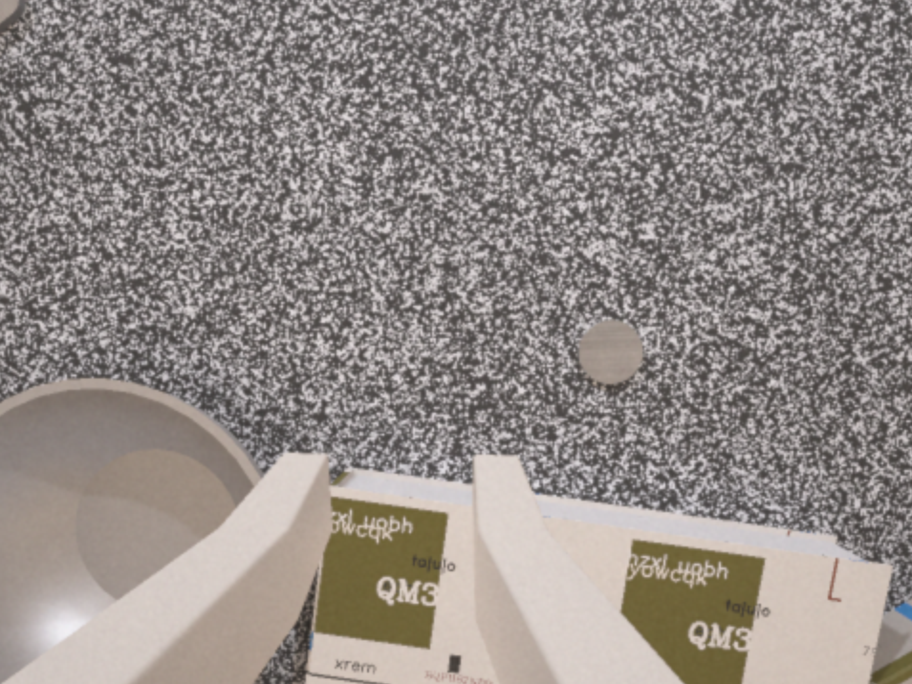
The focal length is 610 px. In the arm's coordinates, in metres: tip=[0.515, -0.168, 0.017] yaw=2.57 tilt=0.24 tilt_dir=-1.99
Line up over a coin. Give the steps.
Coin: at (610, 352)
Where the gripper would land: (437, 427)
Error right in the image ≈ 0.057 m
Error up in the image ≈ 0.026 m
Image right, in the arm's axes = (cos(yaw), sin(yaw)) = (cos(2.57), sin(2.57)) = (-0.841, 0.541)
Image up, in the arm's axes = (-sin(yaw), cos(yaw)) = (-0.541, -0.841)
Move = error right * image right + error up * image up = 0.057 * (-0.841, 0.541) + 0.026 * (-0.541, -0.841) = (-0.062, 0.009) m
Goal = tip + move = (0.515, -0.168) + (-0.062, 0.009) = (0.453, -0.159) m
Length of the move = sqrt((-0.062)^2 + 0.009^2) = 0.063 m
Lined up before moving (within 0.02 m)? 0.063 >= 0.02, so no
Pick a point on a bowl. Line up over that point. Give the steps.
Bowl: at (67, 513)
Where the gripper would land: (437, 427)
Error right in the image ≈ -0.126 m
Error up in the image ≈ -0.031 m
Image right, in the arm's axes = (cos(yaw), sin(yaw)) = (cos(2.57), sin(2.57)) = (-0.841, 0.541)
Image up, in the arm's axes = (-sin(yaw), cos(yaw)) = (-0.541, -0.841)
Move = error right * image right + error up * image up = -0.126 * (-0.841, 0.541) + (-0.031) * (-0.541, -0.841) = (0.123, -0.042) m
Goal = tip + move = (0.515, -0.168) + (0.123, -0.042) = (0.638, -0.210) m
Length of the move = sqrt(0.123^2 + (-0.042)^2) = 0.130 m
Lined up before moving (within 0.02 m)? 0.130 >= 0.02, so no
